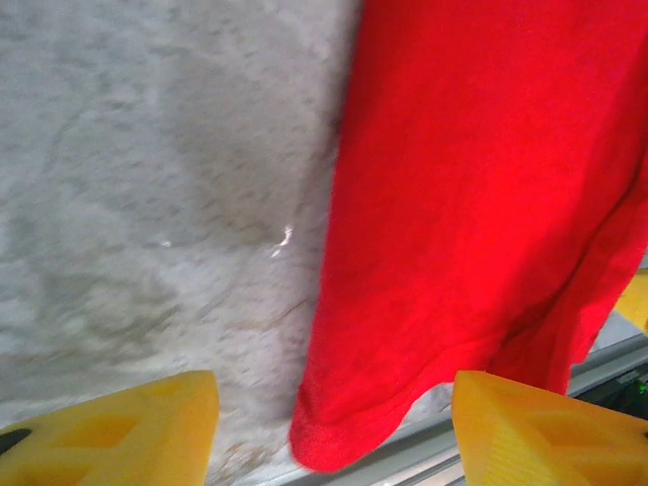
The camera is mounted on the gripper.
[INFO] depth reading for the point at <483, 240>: 13.2cm
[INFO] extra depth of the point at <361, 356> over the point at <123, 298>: 2.6cm
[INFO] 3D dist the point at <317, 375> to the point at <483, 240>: 7.0cm
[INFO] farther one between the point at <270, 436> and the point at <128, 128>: the point at <270, 436>
